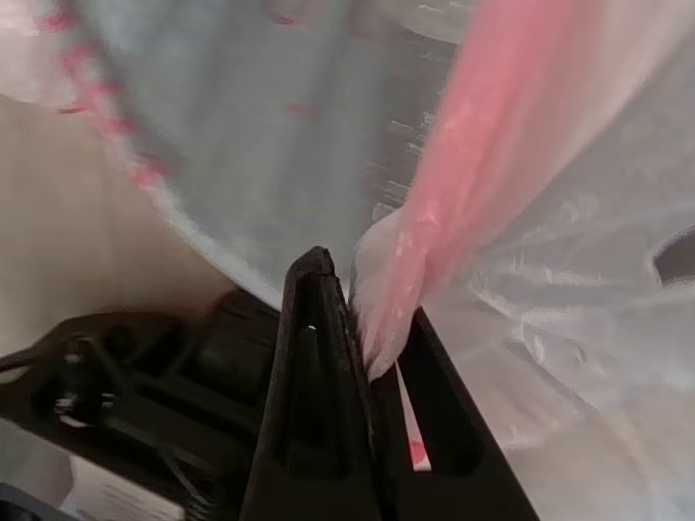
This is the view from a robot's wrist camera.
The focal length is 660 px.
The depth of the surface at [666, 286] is 47.7 cm.
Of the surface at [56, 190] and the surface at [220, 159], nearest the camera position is the surface at [220, 159].
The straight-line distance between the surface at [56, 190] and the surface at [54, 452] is 31.0 cm.
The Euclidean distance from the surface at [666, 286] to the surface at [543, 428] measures 18.1 cm.
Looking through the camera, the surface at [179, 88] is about 25.5 cm away.
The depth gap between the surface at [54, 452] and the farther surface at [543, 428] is 18.5 cm.
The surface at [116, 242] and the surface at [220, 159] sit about 41.8 cm from each other.
